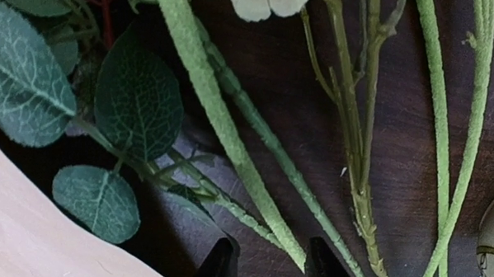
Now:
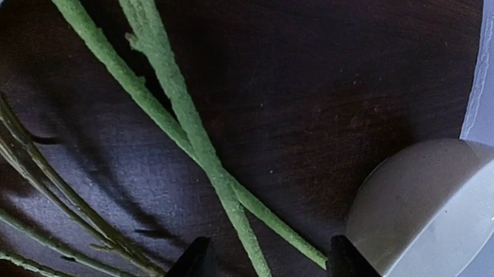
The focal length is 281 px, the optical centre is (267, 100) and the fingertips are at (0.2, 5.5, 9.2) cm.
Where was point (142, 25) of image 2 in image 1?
[485, 32]
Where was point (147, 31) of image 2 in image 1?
[487, 37]
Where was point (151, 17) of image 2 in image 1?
[492, 30]
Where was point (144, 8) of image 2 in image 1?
[491, 23]
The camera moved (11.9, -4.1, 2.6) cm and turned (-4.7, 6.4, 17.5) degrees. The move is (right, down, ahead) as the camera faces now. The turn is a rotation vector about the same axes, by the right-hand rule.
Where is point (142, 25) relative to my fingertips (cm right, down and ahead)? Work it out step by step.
Same point in image 1: (485, 32)
Lens distortion: too large to triangulate
Estimated depth: about 8.3 cm
Right of the camera: about -4.1 cm
Down from the camera: about -2.4 cm
Offset = (right, down, depth) - fingertips = (-4.1, -2.4, 8.3) - (0.2, 5.5, 9.2) = (-4.3, -7.9, -0.9) cm
Between the fingers? no
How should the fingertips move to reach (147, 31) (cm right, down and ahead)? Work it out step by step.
Same point in image 1: (487, 37)
Lens distortion: too large to triangulate
Estimated depth: about 8.4 cm
Right of the camera: about -3.9 cm
Down from the camera: about -2.2 cm
Offset = (right, down, depth) - fingertips = (-3.9, -2.2, 8.4) - (0.2, 5.5, 9.2) = (-4.1, -7.7, -0.8) cm
Between the fingers? no
